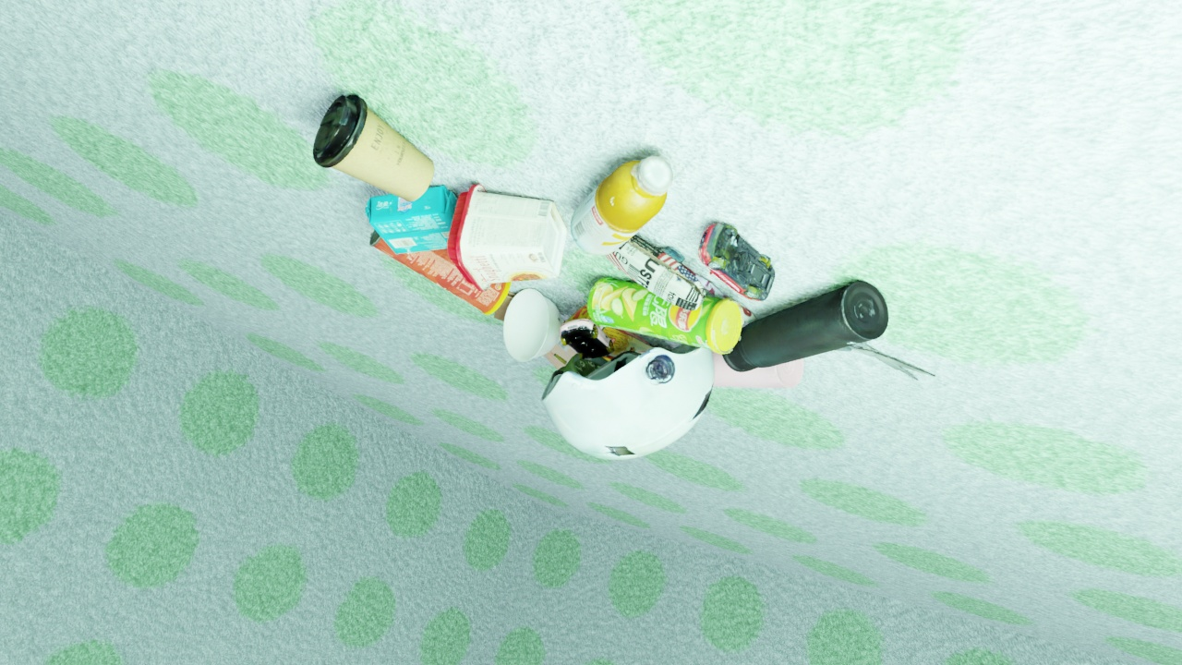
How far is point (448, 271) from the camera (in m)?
1.258
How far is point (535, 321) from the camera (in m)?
1.349
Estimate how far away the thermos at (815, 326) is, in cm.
105.3
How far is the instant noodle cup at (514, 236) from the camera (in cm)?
108.2
